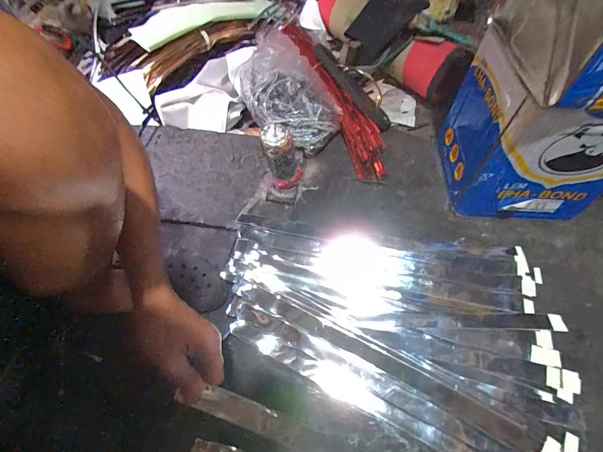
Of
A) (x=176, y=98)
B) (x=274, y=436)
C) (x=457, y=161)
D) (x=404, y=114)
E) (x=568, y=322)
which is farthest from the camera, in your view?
(x=404, y=114)

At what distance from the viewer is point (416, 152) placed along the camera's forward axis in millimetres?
726

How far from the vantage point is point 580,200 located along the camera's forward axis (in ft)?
1.843

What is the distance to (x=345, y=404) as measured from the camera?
0.470 m

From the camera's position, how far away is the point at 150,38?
784 millimetres

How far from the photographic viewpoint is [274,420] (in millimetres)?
465

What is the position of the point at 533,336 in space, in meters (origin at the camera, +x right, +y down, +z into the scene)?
(0.371, 0.177, 0.502)

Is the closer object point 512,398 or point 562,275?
point 512,398

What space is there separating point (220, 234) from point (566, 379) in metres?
0.605

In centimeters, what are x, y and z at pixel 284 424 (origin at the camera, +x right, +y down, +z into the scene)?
(-2.5, 29.3, 46.1)

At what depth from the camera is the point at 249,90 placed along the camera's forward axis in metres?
0.699

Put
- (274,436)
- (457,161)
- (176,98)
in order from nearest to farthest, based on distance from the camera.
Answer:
(274,436) < (457,161) < (176,98)

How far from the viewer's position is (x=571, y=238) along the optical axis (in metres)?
0.596

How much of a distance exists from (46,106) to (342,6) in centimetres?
94.2

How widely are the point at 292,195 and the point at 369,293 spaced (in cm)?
24.6

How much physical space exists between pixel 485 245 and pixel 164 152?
681 millimetres

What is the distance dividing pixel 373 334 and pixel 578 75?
1.416 feet

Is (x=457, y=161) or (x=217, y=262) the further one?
(x=457, y=161)

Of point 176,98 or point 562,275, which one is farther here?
point 176,98

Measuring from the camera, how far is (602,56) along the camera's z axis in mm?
338

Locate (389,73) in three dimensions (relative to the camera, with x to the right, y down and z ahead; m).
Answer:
(0.239, -0.412, 0.848)

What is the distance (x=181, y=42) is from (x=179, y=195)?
1.408 feet

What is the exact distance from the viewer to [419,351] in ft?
1.641
